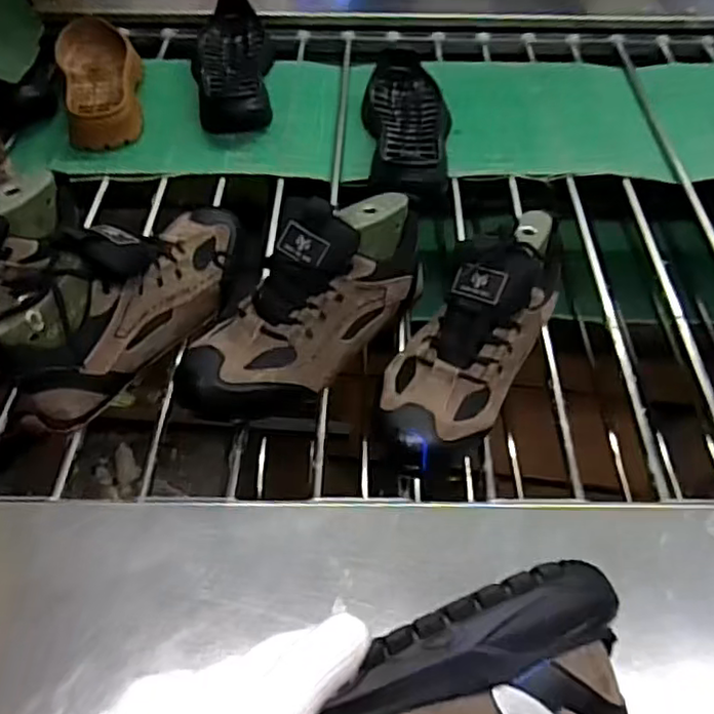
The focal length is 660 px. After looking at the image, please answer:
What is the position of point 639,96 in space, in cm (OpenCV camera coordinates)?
(38.6, -35.5, 90.7)

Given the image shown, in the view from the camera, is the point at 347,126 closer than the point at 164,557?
No

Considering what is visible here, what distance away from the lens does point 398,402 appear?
0.521m

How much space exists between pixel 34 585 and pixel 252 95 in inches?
24.61

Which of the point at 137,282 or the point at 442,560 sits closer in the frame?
the point at 442,560

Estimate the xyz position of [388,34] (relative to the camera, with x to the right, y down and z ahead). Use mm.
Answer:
(48, -500, 1028)

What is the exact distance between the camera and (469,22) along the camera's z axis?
105.7 cm

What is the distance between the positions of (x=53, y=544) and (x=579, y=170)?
685 millimetres

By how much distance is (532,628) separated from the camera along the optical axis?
0.341m

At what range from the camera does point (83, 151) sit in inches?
32.05

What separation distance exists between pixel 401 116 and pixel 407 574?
0.611m

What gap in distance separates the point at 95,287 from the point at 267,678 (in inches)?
14.47

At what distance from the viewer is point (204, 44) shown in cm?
95.0

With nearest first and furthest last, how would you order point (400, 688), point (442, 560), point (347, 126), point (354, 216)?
point (400, 688)
point (442, 560)
point (354, 216)
point (347, 126)

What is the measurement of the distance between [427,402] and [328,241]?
0.153 meters

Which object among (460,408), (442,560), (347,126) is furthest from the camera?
(347,126)

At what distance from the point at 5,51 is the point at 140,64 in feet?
0.550

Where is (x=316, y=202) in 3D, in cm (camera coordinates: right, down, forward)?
(-3.3, -12.6, 54.0)

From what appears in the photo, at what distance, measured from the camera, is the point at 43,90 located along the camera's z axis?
2.859ft

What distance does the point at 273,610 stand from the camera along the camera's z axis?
445 millimetres

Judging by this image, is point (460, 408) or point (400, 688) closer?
point (400, 688)

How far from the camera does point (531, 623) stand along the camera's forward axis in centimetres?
34.2

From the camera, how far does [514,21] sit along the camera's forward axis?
41.04 inches
